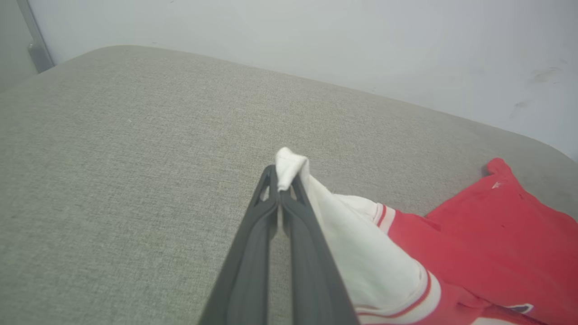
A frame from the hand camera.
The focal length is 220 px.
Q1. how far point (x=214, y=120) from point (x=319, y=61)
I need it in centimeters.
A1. 45.4 cm.

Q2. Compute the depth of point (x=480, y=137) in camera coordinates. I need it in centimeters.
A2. 40.8 cm.

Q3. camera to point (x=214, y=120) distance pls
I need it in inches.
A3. 10.7 in.

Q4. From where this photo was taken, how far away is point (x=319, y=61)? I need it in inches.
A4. 24.5 in.

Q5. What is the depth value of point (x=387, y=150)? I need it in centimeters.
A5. 29.8 cm.

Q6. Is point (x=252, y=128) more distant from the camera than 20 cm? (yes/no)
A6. Yes.

